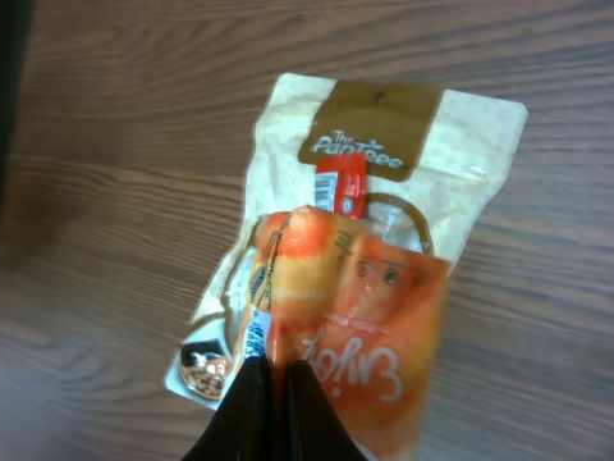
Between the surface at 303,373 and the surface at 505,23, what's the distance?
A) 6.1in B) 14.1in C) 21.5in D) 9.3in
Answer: D
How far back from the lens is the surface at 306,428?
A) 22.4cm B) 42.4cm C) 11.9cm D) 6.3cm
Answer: D
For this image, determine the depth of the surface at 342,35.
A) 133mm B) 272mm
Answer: B
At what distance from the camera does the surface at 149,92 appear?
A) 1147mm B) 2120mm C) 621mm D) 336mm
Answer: D
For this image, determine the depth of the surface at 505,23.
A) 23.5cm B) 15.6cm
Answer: A
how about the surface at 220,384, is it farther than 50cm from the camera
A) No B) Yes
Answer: A
